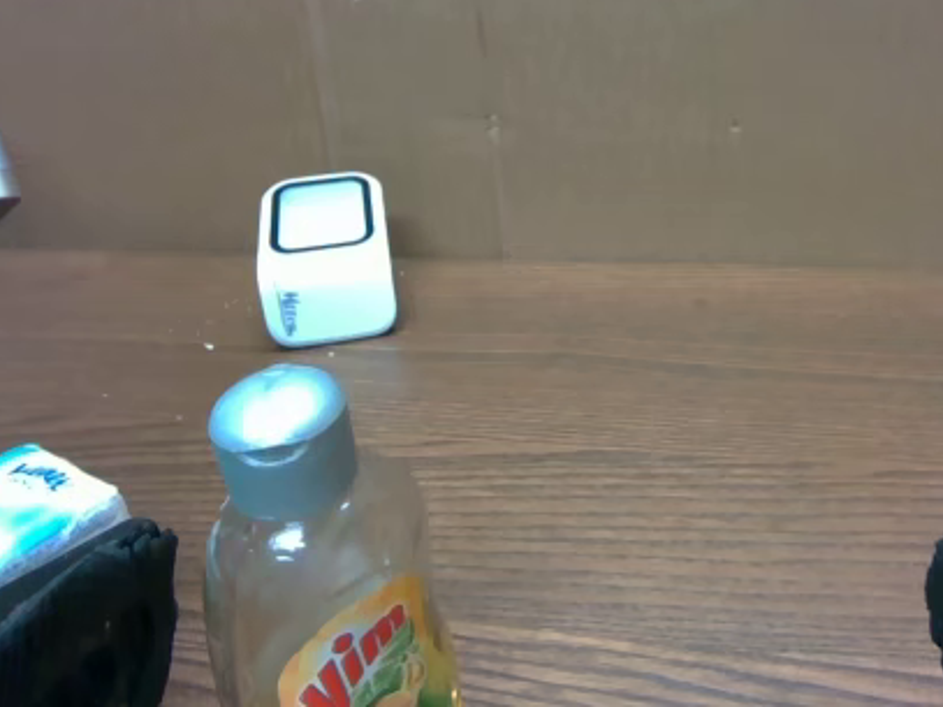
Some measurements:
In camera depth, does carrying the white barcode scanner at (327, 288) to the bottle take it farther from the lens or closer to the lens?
Closer.
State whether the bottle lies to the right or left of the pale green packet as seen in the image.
Right.
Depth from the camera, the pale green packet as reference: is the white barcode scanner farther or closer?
Farther.
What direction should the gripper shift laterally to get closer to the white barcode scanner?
Left.
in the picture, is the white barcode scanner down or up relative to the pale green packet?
Up.
